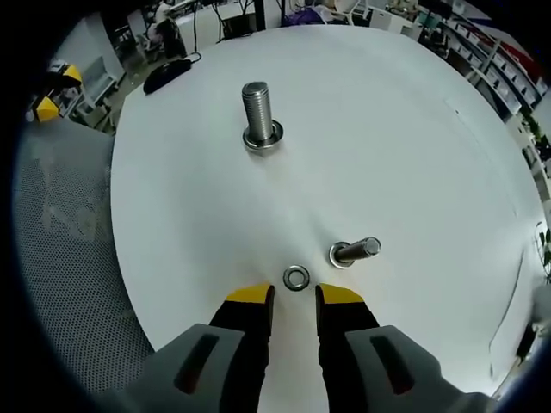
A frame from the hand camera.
The real width of the small steel washer at (296, 278) is roughly 2 cm.
distance from the threaded stud at (258, 115) to the white table at (387, 129) is roughly 15 cm
